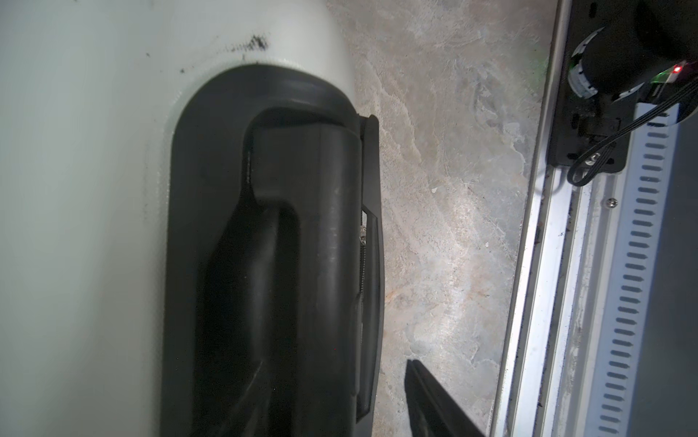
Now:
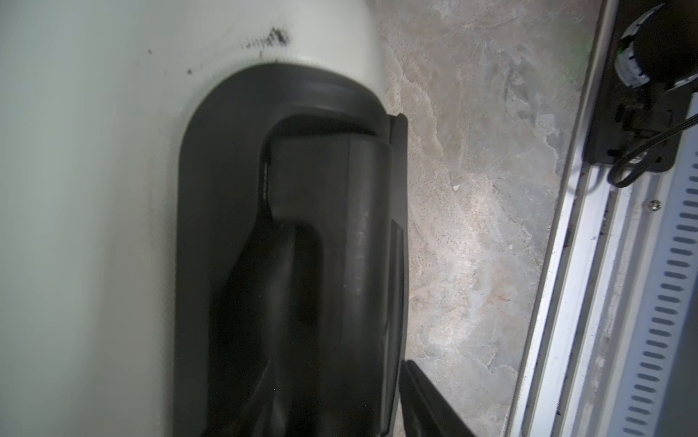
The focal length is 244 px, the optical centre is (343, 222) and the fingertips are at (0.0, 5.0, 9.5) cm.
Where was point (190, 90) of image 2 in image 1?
[183, 86]
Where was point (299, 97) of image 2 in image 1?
[276, 92]
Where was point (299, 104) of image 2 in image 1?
[277, 99]
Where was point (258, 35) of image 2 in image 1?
[241, 41]
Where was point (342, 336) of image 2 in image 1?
[317, 297]
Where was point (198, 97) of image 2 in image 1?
[189, 92]
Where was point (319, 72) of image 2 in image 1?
[293, 72]
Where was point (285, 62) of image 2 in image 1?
[264, 63]
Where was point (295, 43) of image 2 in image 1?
[272, 48]
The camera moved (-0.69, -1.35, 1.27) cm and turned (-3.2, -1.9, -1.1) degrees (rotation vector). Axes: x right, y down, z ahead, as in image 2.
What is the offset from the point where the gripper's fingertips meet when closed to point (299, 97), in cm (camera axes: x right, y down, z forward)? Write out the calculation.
In image 1: (276, 92)
Lens distortion: small, but non-square pixels can throw off triangulation
Estimated depth ≈ 8.4 cm
Right of the camera ≈ -1.5 cm
Down from the camera ≈ -4.1 cm
Offset = (right, down, depth) - fingertips = (-1.5, -4.1, 8.4) - (0.0, 5.0, 9.5) = (-1.5, -9.1, -1.1) cm
If I closed now, would that point be between the fingertips? no
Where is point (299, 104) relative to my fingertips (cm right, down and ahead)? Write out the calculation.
In image 1: (277, 99)
Lens distortion: small, but non-square pixels can throw off triangulation
Estimated depth ≈ 8.4 cm
Right of the camera ≈ -1.5 cm
Down from the camera ≈ -3.8 cm
Offset = (right, down, depth) - fingertips = (-1.5, -3.8, 8.4) - (0.0, 5.0, 9.5) = (-1.5, -8.8, -1.1) cm
If I closed now, would that point be between the fingertips? no
